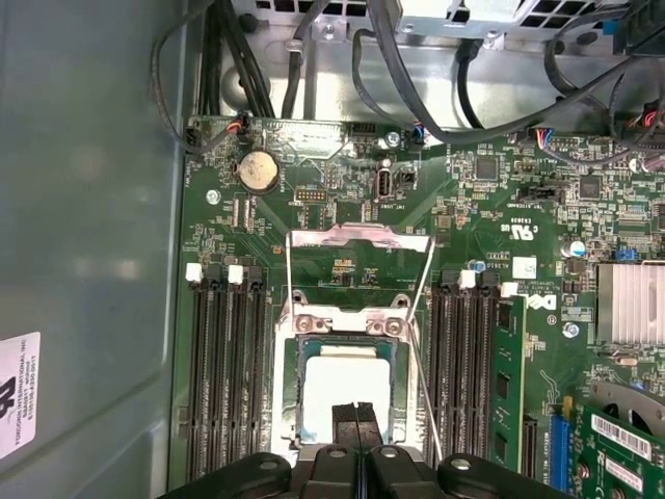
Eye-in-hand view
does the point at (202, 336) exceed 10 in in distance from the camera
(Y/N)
N.

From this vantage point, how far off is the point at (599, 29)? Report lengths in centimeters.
Approximately 23.1 cm.

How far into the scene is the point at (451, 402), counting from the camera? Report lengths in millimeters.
Approximately 214 mm.

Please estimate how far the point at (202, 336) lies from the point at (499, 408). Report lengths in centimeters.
Approximately 15.4 cm.

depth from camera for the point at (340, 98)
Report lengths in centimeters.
Approximately 23.6 cm.

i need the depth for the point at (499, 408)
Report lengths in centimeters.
Approximately 20.5 cm.

